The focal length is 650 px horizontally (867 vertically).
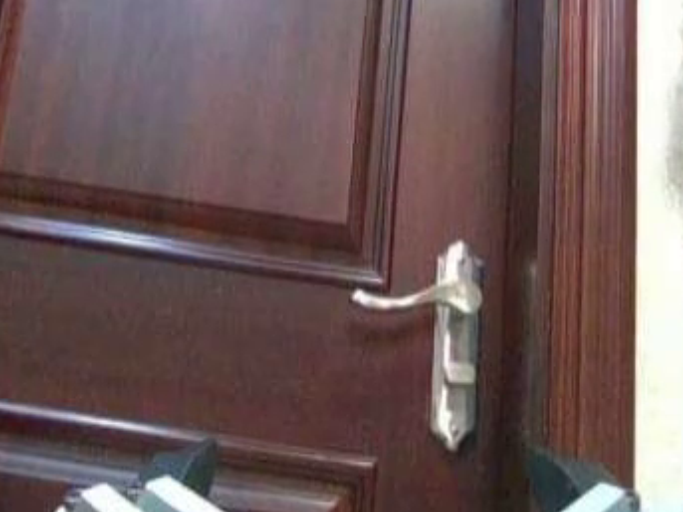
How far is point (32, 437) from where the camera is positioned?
599 mm

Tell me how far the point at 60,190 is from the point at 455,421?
421 mm

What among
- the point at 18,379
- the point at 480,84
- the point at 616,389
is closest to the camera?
the point at 616,389

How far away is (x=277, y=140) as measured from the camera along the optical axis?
65.6 centimetres

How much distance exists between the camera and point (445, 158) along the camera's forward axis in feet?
2.15

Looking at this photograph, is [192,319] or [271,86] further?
[271,86]

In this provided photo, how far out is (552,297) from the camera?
53.7 cm

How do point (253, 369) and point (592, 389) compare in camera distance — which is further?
point (253, 369)

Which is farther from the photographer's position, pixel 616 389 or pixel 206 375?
pixel 206 375

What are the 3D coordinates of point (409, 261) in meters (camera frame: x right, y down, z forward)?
(0.066, 0.004, 0.637)

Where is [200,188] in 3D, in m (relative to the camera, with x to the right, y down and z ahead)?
(-0.142, -0.051, 0.645)

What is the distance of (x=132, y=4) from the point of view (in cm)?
67.9

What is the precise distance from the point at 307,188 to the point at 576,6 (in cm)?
28.0

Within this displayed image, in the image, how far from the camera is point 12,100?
656 mm

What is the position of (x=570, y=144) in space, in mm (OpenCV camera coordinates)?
(196, -72, 554)

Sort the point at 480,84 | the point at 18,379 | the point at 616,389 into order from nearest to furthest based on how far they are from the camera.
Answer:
the point at 616,389 → the point at 18,379 → the point at 480,84

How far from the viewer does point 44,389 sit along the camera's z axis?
60.7 cm

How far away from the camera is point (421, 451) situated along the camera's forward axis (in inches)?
23.84

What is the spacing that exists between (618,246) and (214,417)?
375 mm

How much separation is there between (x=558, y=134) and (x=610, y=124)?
0.139 feet

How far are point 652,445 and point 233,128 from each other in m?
0.44

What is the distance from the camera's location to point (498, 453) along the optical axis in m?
0.59

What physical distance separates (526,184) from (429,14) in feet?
0.59
